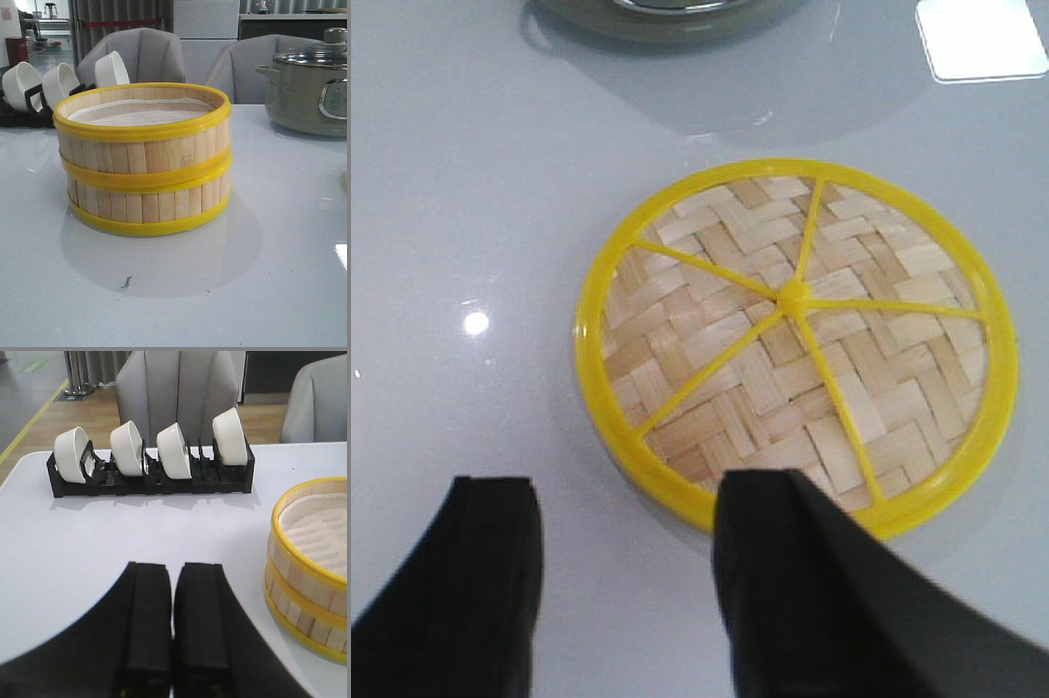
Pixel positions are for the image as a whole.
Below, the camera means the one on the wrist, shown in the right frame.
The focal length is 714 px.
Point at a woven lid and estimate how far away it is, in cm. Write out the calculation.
Location: (796, 335)
Endpoints: (575, 339), (1017, 354)
Span in the image = √((1017 − 575)² + (354 − 339)²) = 442 px
Real span ≈ 22.1 cm
Depth = focal length × real span ÷ span in the image = 714 × 22.1 ÷ 442 = 35.7 cm
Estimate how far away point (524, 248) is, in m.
0.43
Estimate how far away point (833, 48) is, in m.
0.49
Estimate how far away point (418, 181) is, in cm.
46.2
